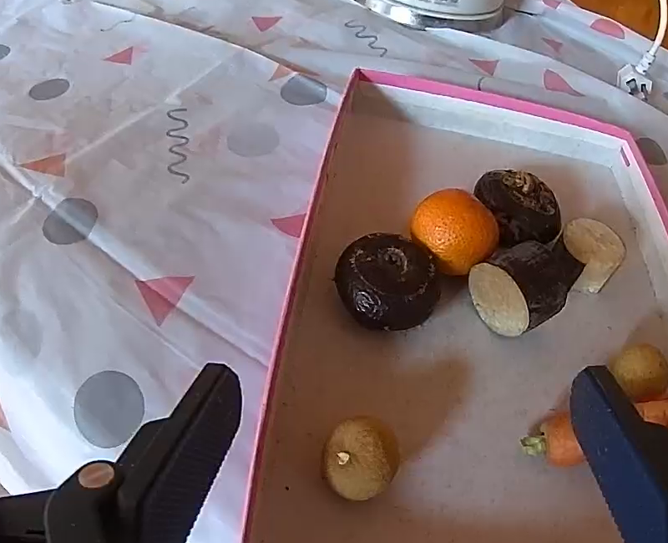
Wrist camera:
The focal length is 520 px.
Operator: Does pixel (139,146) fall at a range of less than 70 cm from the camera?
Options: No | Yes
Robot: Yes
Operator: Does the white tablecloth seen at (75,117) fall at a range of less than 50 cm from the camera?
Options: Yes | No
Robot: Yes
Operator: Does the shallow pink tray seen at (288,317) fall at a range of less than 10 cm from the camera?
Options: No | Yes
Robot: No
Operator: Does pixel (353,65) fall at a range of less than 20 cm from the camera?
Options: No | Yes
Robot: No
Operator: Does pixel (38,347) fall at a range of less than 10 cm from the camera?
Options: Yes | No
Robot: No
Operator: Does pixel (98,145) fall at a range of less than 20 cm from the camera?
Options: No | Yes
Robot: No
